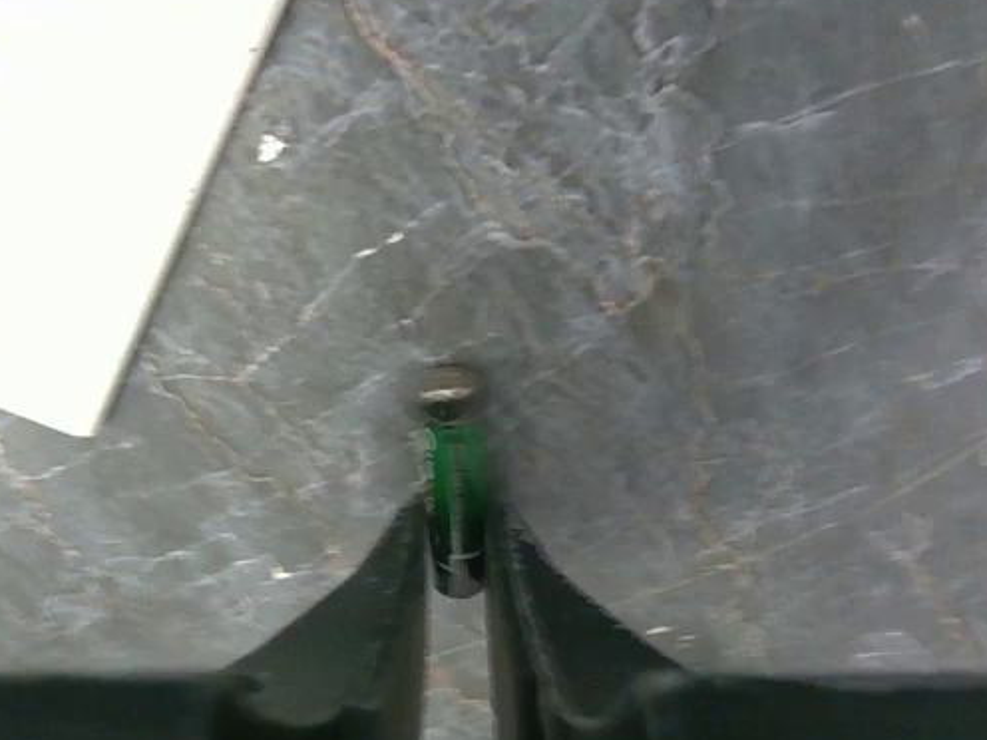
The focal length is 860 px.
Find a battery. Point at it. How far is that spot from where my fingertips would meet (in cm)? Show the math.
Where the fingertips would meet: at (458, 517), depth ≈ 15.0 cm
Battery: at (450, 396), depth ≈ 13.7 cm
Forward = object depth − fingertip depth = 13.7 − 15.0 = -1.3 cm
Right of the fingertips ≈ -0.1 cm
Down from the fingertips ≈ -2.1 cm
Straight-line distance = √(forward² + right² + down²) = √((-1.3)² + (-0.1)² + (-2.1)²) = 2.5 cm
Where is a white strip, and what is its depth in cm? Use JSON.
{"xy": [128, 20], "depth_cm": 9.9}
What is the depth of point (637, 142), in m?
0.114
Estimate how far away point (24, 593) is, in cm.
15.6
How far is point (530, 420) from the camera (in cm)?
14.1
